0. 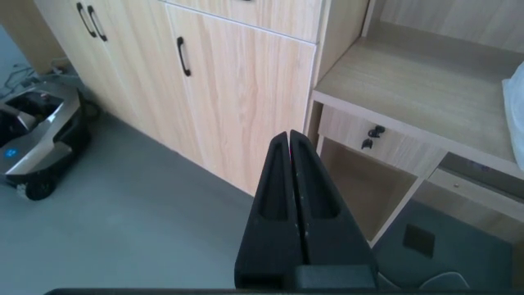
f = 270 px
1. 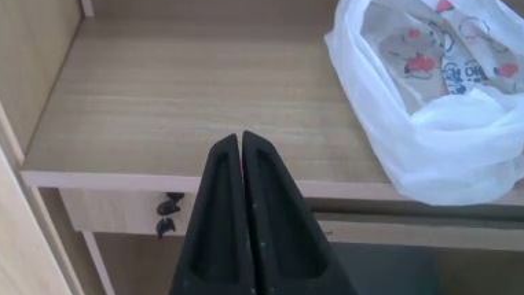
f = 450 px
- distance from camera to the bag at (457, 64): 60.2 centimeters.
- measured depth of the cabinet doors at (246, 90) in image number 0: 64.9 centimeters.
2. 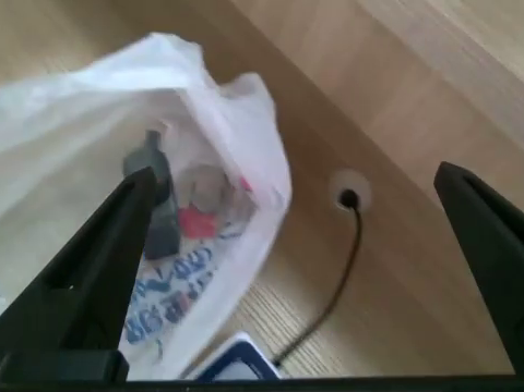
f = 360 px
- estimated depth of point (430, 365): 32.5 centimeters.
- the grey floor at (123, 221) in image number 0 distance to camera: 92.0 centimeters.
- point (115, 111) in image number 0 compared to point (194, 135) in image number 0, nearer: Point (194, 135) in image number 0.
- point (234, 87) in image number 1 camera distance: 54.4 centimeters.
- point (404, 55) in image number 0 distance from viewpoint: 65.1 centimeters.
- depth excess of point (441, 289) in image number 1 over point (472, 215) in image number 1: 46.7 centimeters.
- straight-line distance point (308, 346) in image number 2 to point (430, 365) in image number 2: 12.0 centimeters.
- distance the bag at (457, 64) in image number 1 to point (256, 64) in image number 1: 24.7 centimeters.
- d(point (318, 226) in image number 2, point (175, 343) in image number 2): 17.0 centimeters.
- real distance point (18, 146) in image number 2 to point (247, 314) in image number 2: 24.2 centimeters.
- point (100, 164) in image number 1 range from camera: 44.3 centimeters.
